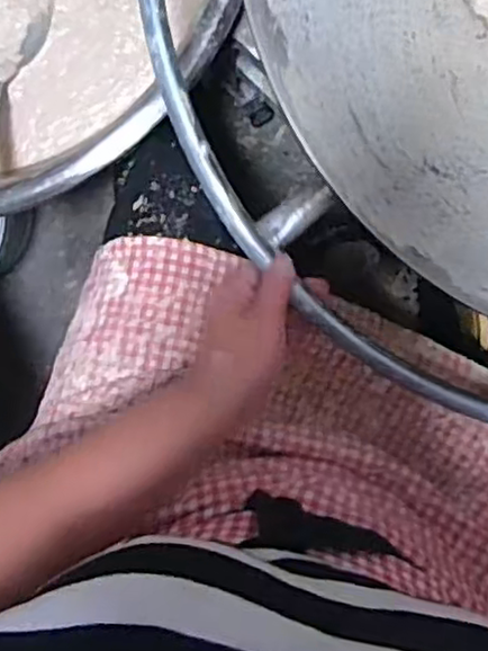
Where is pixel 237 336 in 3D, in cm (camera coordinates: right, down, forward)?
(-0.4, 0.6, 47.0)

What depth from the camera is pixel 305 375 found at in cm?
63.2

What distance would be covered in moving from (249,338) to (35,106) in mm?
388

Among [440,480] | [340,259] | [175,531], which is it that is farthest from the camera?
[340,259]

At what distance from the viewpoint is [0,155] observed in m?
0.726

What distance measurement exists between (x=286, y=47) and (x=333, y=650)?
34.4cm

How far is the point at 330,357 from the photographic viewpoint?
63.5cm

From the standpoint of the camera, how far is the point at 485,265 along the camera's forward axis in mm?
478

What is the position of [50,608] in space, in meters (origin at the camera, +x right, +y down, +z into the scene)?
(-0.078, 0.114, 0.310)

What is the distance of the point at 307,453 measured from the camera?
559mm

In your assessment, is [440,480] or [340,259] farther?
[340,259]

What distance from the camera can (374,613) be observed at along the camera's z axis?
319 millimetres

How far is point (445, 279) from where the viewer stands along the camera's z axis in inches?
18.86

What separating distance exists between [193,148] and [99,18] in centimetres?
29.1

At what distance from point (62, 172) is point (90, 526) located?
1.093 ft

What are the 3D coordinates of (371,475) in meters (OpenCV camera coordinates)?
(0.098, 0.114, 0.570)

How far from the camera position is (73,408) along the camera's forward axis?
1.860ft

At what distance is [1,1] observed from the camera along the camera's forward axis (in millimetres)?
711

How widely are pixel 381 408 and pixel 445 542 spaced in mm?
125

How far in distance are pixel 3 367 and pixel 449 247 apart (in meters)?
0.759

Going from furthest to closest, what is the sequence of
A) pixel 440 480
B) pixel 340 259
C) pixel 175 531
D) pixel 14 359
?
1. pixel 14 359
2. pixel 340 259
3. pixel 440 480
4. pixel 175 531

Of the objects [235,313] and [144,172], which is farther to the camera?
[144,172]

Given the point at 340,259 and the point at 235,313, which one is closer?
the point at 235,313
